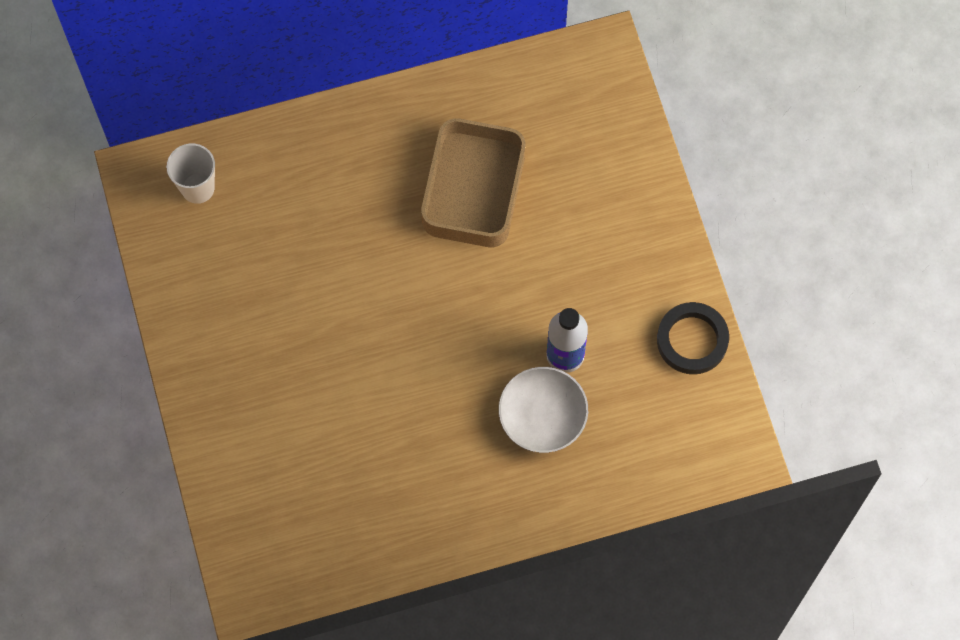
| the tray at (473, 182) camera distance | 359 cm |
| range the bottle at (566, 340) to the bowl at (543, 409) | 15 cm |
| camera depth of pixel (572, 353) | 340 cm |
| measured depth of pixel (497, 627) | 315 cm |
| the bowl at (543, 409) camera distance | 347 cm |
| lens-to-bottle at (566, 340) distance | 337 cm |
